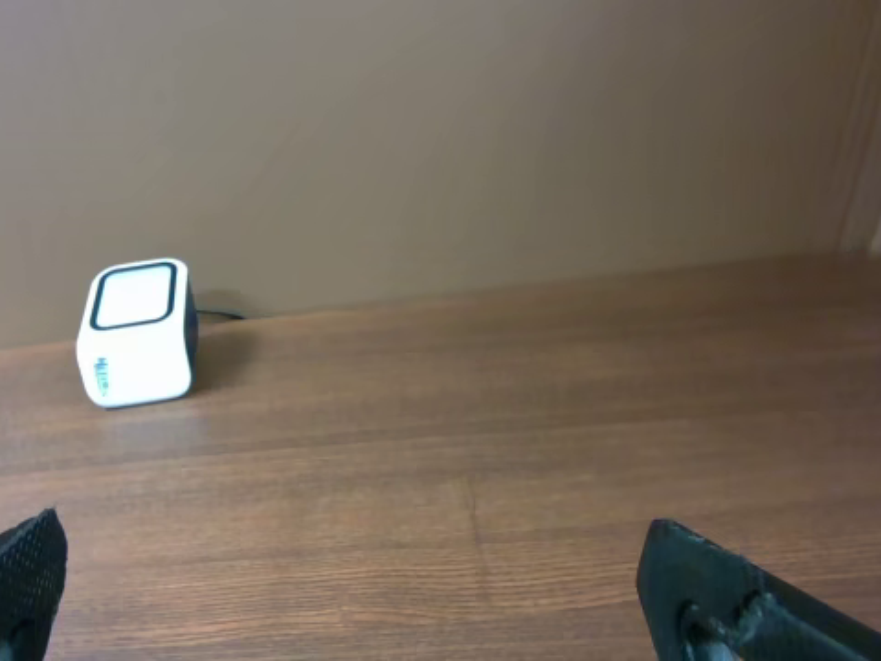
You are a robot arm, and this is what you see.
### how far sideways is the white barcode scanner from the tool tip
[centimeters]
It's 17.9 centimetres to the left.

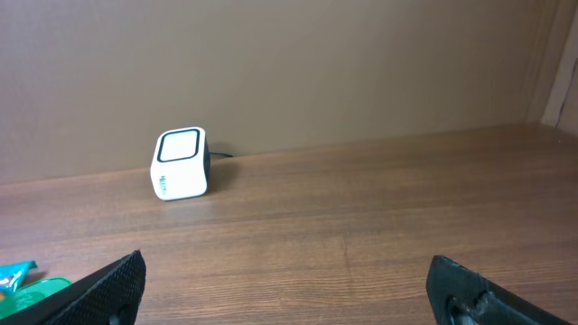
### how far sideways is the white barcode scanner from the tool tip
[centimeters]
It's 17.9 centimetres to the left.

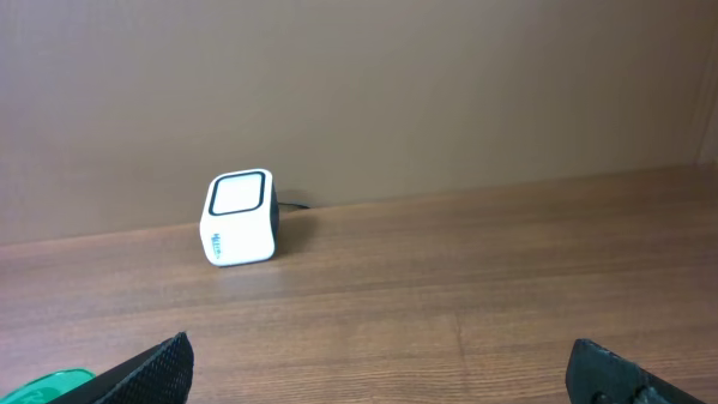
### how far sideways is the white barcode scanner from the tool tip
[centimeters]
It's 17.9 centimetres to the left.

